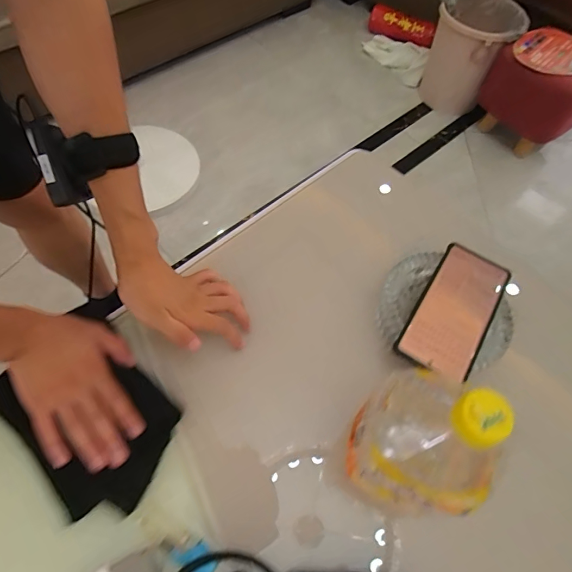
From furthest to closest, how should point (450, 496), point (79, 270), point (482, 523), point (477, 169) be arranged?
point (482, 523) → point (477, 169) → point (79, 270) → point (450, 496)

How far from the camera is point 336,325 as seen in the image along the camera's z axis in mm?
1572

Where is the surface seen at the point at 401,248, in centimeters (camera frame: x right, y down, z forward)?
(42.2, -13.9, 150.4)

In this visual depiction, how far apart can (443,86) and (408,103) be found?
12.8 centimetres

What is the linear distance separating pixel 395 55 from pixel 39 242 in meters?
1.50

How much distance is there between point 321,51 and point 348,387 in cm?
131.3

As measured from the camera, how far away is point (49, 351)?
1.340 ft

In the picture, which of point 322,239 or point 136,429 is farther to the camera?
point 322,239

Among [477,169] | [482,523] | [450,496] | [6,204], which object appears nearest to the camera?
[450,496]

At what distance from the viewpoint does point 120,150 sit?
36.5cm

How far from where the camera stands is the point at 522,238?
115.3 cm

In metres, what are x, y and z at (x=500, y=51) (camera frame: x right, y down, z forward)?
(0.681, -0.745, 1.282)

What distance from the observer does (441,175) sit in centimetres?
141.3

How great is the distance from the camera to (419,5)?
153.0cm

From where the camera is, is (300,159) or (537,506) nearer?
(300,159)

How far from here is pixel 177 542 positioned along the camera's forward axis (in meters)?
0.36

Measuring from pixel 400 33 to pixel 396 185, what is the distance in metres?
0.63

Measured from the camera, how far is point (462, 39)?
1.28m

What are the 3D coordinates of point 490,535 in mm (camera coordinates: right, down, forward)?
(703, 852, 1433)

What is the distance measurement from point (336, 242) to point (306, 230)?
13.1cm

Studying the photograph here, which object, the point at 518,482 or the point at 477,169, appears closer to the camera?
the point at 477,169

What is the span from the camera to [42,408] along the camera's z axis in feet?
1.32

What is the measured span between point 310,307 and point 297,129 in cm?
64.8
